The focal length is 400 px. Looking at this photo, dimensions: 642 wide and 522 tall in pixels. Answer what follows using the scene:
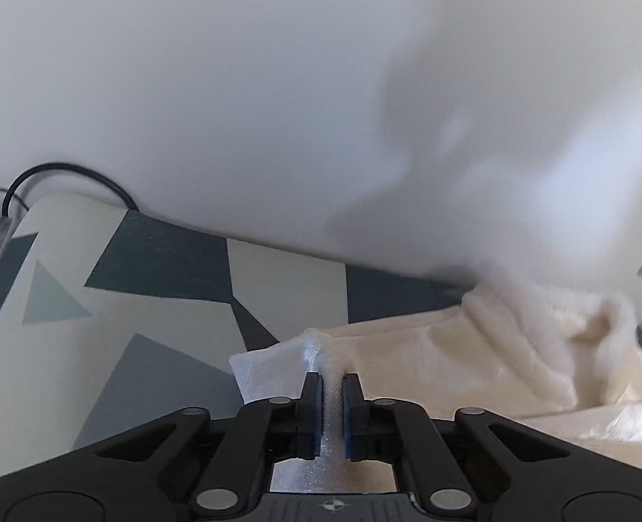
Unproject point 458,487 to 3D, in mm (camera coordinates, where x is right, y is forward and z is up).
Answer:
(24, 60, -40)

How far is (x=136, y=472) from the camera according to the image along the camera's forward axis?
6.2 cm

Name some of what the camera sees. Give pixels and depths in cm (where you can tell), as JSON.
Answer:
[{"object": "black cable", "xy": [57, 166]}, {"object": "table", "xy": [158, 277], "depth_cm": 26.3}, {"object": "fluffy cream garment", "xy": [544, 341], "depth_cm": 24.2}]

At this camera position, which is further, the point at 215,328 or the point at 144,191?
the point at 144,191

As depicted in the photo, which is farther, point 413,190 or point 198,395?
point 413,190

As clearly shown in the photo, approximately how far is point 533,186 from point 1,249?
42.0 cm

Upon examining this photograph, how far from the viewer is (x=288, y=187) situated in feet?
0.949

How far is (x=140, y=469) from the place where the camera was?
6.3 cm

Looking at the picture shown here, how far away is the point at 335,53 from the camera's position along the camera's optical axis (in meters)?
0.230

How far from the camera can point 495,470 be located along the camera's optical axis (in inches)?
2.60

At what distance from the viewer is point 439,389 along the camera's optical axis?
217mm

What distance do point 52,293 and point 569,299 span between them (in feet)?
1.327

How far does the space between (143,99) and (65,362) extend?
7.14 inches

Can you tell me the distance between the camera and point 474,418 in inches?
3.49

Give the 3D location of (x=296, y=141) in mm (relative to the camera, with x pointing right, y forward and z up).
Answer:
(-17, 268, 82)

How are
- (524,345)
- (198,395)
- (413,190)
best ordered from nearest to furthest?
(198,395), (524,345), (413,190)

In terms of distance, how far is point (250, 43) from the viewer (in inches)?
8.93

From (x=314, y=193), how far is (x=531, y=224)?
0.580ft
